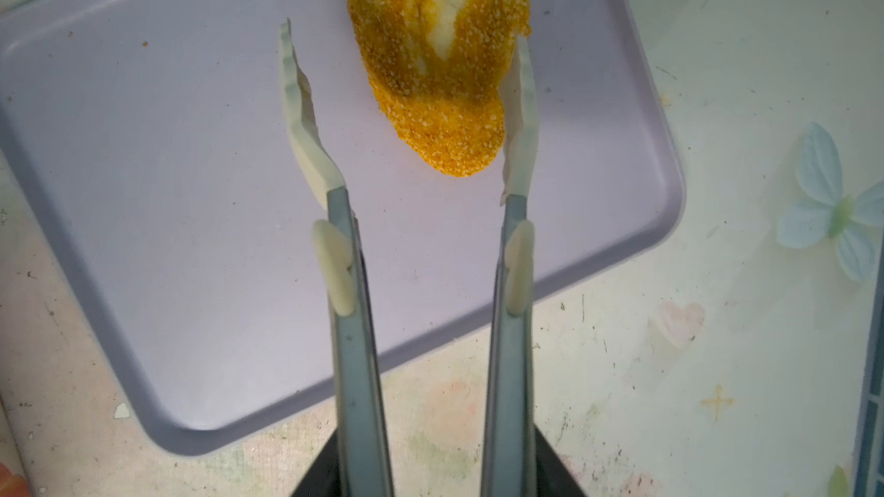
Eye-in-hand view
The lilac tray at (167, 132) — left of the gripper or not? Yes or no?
yes
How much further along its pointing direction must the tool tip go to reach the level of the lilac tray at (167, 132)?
6.3 inches ahead.
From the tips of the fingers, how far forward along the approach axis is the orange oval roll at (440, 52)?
Roughly 5.1 inches ahead of the tips.
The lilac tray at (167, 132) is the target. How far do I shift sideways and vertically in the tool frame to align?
Move 6.3 inches to the left and 1.8 inches up.
